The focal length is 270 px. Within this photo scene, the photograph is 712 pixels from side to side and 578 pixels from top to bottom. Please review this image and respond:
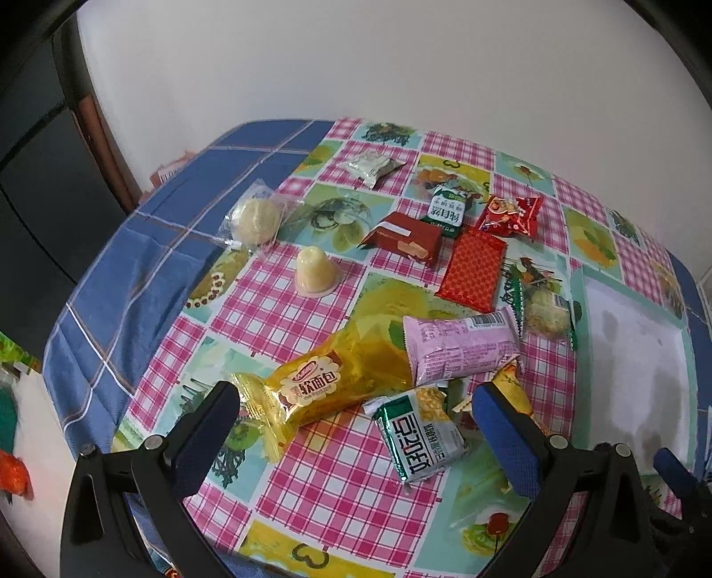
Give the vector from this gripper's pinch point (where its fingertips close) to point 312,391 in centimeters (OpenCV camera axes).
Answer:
(-2.7, 2.0, 3.7)

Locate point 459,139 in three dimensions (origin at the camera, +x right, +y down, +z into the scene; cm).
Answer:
(18.9, -29.9, 40.1)

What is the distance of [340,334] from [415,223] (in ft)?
0.49

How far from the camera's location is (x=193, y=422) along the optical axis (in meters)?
0.07

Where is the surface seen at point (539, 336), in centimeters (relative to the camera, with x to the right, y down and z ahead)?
(18.8, 3.2, 23.2)

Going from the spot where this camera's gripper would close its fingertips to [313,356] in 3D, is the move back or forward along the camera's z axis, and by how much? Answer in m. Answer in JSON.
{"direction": "forward", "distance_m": 0.059}

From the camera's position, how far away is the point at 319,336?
24.0 centimetres

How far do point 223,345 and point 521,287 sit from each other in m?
0.30

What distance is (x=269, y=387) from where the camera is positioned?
0.572 feet

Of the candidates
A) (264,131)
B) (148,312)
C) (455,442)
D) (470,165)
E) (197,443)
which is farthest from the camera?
(264,131)

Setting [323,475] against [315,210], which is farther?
[315,210]

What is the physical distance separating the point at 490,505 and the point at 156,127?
1.22m

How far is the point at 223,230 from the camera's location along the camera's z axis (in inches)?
10.93

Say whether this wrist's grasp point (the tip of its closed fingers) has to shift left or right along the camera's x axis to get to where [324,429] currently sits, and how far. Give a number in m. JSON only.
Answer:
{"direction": "left", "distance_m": 0.024}

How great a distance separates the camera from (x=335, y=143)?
1.350 feet

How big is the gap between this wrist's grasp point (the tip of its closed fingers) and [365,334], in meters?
0.11

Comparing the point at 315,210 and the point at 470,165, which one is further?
the point at 470,165

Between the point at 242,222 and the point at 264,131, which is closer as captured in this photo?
the point at 242,222

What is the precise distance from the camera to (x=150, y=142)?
0.69 metres

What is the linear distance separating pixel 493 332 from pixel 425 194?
221 mm

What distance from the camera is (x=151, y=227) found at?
1.113 feet

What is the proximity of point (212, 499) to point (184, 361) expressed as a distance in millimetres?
135

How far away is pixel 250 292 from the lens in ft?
0.88

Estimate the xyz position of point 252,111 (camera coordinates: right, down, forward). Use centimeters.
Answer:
(-25.4, -47.9, 51.6)

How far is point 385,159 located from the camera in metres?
0.35

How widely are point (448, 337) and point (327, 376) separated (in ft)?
0.31

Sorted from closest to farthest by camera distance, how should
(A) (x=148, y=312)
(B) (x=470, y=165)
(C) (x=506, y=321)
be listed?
(C) (x=506, y=321), (A) (x=148, y=312), (B) (x=470, y=165)
